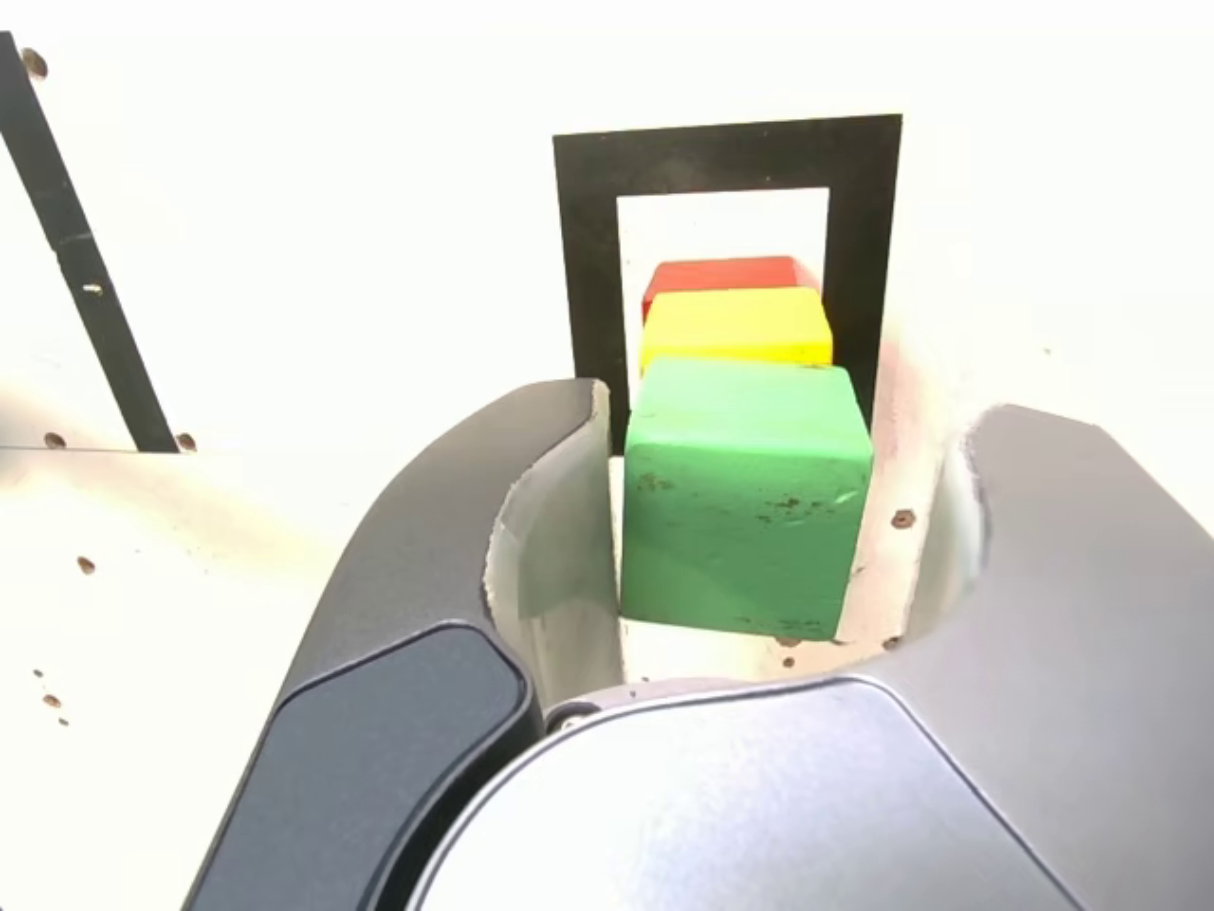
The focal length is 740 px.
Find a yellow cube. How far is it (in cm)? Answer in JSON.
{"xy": [748, 323], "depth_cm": 16.7}
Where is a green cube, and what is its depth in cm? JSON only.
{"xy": [748, 456], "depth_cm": 11.6}
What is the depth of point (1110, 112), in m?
0.191
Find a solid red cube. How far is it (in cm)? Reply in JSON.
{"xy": [761, 270], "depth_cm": 21.3}
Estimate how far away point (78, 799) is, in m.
0.446
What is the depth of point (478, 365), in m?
0.257
